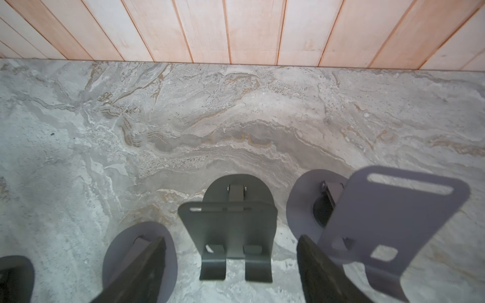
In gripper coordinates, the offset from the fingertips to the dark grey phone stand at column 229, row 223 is 0.2 centimeters left, 0.6 centimeters up and 1.0 centimeters forward.
